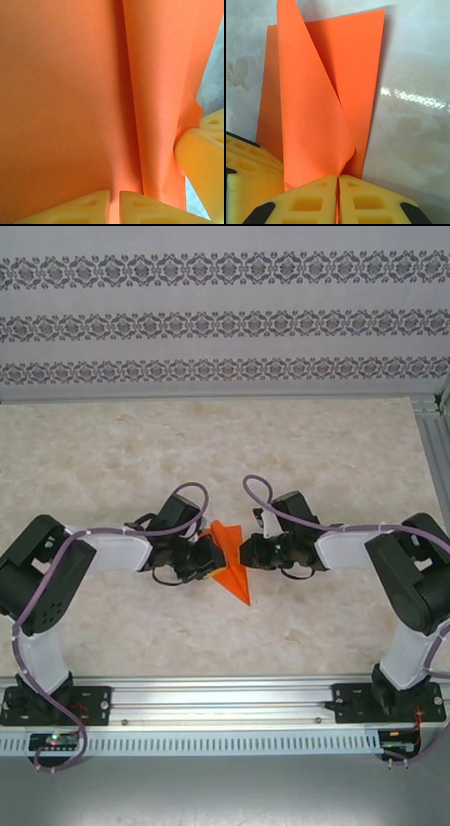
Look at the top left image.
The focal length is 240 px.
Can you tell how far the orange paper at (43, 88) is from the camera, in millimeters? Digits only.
59
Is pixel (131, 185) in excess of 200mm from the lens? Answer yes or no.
no
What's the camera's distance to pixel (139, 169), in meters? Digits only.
0.096
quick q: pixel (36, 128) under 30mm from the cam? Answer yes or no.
no
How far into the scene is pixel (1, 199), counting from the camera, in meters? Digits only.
0.061
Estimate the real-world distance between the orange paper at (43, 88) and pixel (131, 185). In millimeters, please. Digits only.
58
